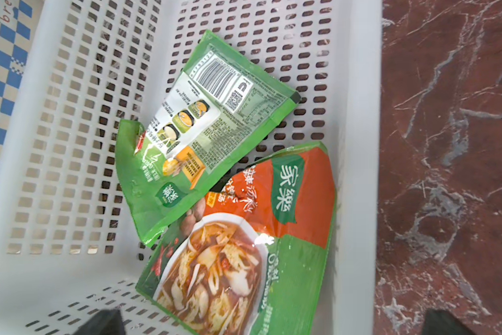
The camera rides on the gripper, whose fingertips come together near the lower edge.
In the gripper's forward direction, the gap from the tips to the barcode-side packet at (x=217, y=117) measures 0.195 meters.
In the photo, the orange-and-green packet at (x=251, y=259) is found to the left of the gripper.
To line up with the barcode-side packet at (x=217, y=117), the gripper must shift left.
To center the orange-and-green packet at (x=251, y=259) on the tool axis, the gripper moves 0.013 meters left and 0.058 meters down.
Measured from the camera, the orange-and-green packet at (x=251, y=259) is 0.195 meters away.
